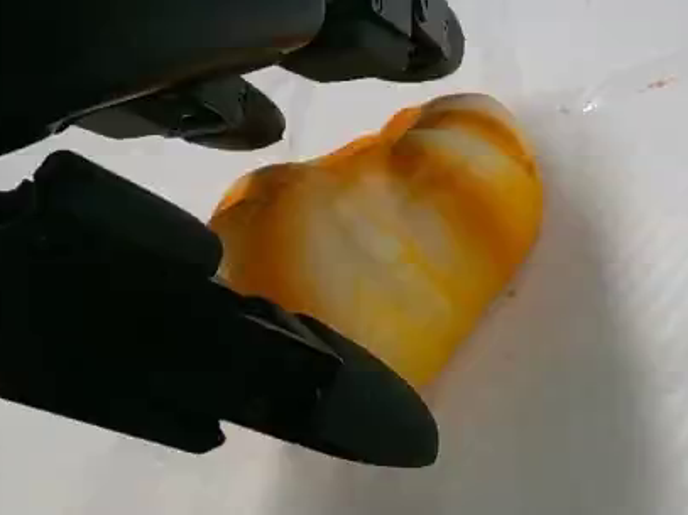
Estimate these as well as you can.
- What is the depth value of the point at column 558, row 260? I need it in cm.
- Around 17.8 cm.
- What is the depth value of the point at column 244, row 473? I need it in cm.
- Around 18.9 cm.
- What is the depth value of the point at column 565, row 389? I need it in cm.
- Around 15.4 cm.
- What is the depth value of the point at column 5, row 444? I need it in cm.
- Around 27.4 cm.
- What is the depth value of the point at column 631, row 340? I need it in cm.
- Around 15.3 cm.
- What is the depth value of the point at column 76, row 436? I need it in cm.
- Around 24.9 cm.
